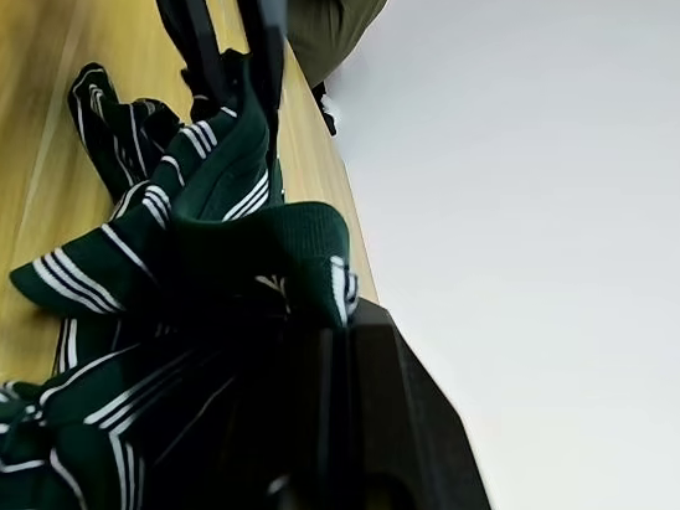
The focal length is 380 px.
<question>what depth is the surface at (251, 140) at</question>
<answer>0.162 m, roughly.</answer>
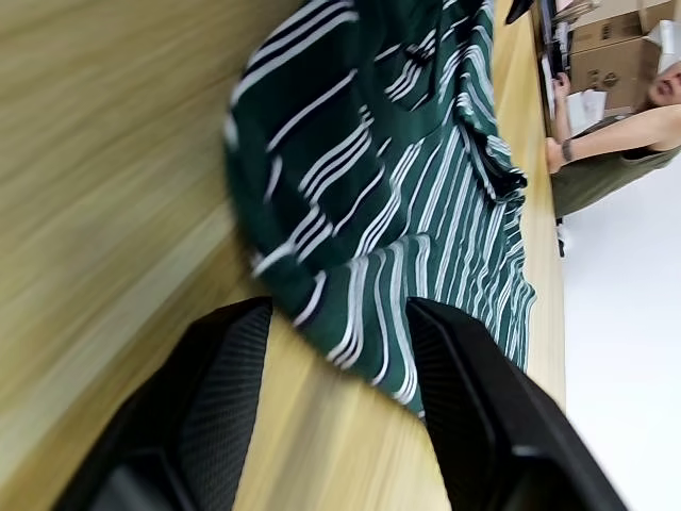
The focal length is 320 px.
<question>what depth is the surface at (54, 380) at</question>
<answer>0.069 m, roughly.</answer>
